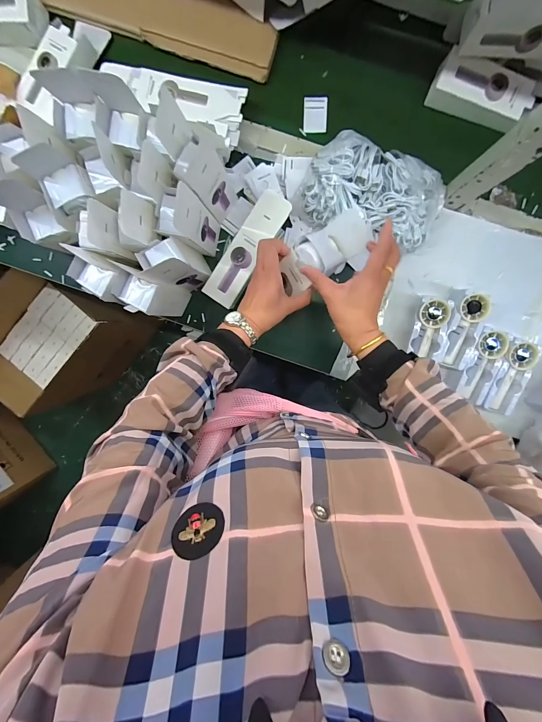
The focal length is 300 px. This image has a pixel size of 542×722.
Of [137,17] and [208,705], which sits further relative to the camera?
[137,17]

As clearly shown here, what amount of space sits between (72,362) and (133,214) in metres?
0.748

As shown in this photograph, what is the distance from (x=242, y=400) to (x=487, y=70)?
2.425ft

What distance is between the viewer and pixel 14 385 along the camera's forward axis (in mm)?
1249

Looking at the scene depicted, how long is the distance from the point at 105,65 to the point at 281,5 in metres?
0.358

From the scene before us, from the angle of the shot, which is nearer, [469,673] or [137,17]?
[469,673]

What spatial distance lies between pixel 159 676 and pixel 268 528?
0.083m

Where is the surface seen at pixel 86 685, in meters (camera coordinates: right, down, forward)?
(-0.080, 0.141, 0.130)

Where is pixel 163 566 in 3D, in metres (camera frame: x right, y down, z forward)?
(-0.064, 0.123, 0.180)

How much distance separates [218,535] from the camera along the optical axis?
188mm

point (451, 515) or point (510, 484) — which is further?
point (510, 484)

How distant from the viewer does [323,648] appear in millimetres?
141

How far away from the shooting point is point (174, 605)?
162 millimetres

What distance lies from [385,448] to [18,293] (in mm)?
1299

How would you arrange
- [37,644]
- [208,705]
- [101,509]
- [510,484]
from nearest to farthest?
[208,705] < [37,644] < [101,509] < [510,484]

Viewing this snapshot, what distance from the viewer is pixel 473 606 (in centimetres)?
15.5

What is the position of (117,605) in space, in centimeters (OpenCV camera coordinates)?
(-8.1, 12.9, 15.8)

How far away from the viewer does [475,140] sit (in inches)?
23.87

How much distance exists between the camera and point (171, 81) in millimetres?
585

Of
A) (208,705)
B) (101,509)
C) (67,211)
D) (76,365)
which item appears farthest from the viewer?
(76,365)

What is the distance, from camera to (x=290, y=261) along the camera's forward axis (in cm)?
48.7

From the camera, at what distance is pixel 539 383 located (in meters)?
0.656

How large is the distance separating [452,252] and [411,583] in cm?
65.7
